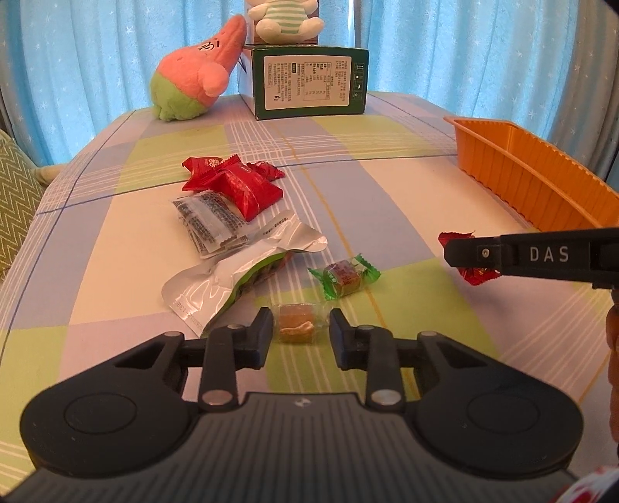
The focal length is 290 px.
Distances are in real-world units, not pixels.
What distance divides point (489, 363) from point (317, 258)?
0.515 ft

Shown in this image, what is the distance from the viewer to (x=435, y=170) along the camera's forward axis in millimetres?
335

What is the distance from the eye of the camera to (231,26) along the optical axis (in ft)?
1.392

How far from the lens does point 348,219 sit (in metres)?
0.252

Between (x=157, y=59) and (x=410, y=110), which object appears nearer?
(x=410, y=110)

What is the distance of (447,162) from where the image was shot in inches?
14.08

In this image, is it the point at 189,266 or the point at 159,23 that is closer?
the point at 189,266

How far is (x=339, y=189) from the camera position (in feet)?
0.946

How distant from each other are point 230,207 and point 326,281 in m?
0.110

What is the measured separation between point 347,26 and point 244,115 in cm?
39.9

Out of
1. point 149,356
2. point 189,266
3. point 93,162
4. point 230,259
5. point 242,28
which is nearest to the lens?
point 149,356

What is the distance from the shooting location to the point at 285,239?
0.654 feet

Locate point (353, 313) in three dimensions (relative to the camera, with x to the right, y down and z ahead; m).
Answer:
(0.033, 0.044, 0.180)

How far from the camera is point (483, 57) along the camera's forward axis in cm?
60.7

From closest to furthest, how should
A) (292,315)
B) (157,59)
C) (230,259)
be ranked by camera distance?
1. (292,315)
2. (230,259)
3. (157,59)

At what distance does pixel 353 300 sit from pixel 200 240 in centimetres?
11.7

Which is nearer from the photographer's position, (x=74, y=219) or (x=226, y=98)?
(x=74, y=219)

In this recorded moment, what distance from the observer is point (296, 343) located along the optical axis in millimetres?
162

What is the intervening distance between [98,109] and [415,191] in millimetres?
1033

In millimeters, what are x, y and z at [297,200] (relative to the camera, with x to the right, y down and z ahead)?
(-4, -41, 271)

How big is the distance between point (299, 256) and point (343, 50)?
386 millimetres

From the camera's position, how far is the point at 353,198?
276 millimetres

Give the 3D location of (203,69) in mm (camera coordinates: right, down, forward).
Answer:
(-165, -296, 403)
